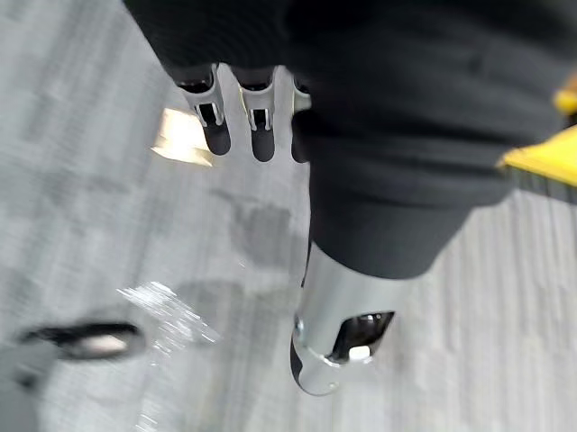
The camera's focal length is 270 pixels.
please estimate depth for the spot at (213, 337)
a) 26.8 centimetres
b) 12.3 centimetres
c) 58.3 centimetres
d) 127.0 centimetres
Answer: c)
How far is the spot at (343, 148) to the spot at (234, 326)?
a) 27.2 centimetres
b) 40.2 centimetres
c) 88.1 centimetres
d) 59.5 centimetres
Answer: d)
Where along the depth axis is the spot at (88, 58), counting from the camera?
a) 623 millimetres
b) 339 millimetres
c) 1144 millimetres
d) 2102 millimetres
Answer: a)
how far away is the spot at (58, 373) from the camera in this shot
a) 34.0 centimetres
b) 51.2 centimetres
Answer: b)
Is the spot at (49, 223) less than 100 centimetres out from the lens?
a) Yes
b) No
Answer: a)
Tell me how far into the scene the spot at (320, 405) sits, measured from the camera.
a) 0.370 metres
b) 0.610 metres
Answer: b)
